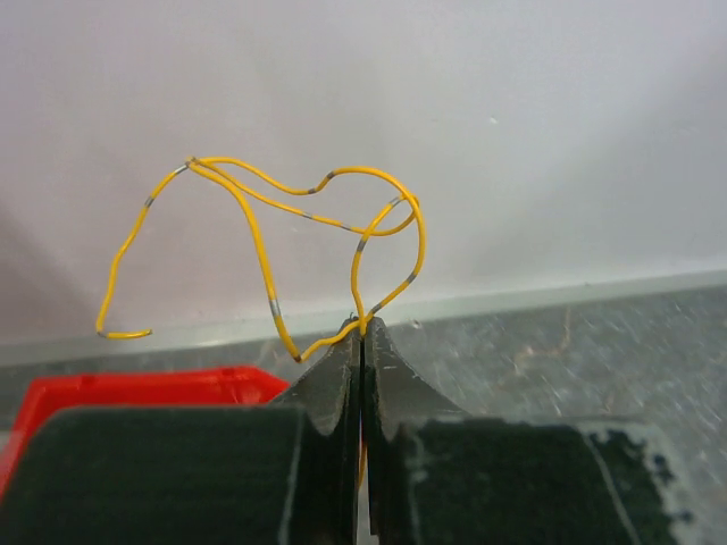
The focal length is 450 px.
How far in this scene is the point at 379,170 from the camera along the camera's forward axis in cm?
32.3

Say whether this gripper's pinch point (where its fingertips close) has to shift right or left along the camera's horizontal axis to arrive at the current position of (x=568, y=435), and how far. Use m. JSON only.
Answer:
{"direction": "right", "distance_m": 0.017}

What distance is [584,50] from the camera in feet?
0.923

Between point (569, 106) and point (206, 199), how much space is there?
266 mm

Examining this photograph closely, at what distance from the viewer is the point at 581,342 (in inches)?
17.15

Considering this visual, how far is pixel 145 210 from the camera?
30.4cm

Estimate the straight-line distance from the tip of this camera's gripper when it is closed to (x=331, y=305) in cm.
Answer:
29.1

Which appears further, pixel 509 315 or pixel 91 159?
pixel 509 315

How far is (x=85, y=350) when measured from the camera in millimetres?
392

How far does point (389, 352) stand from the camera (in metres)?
0.113

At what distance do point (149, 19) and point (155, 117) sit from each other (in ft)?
0.183

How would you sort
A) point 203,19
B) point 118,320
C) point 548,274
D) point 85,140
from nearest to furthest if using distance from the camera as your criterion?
1. point 203,19
2. point 85,140
3. point 118,320
4. point 548,274

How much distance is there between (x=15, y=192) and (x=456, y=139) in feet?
0.963

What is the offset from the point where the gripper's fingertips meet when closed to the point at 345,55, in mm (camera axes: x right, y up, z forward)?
(-12, 146, 107)

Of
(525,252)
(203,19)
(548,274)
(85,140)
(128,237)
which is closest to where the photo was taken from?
(203,19)

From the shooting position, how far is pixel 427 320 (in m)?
0.435

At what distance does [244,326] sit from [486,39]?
0.313m

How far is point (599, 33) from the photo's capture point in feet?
0.900

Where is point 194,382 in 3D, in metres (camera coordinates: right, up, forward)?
(-0.118, -0.073, 0.297)

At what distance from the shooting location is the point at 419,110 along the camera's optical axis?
29.3cm

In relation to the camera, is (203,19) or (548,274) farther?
(548,274)

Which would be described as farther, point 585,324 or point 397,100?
point 585,324

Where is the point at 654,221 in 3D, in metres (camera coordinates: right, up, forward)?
(0.283, 0.051, 0.439)

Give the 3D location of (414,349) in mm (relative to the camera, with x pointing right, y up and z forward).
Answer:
(40, -70, 413)

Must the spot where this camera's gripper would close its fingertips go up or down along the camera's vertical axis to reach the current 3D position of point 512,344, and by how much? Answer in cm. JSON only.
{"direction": "down", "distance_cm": 4.9}

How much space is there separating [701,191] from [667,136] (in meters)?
0.101

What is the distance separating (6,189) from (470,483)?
0.351m
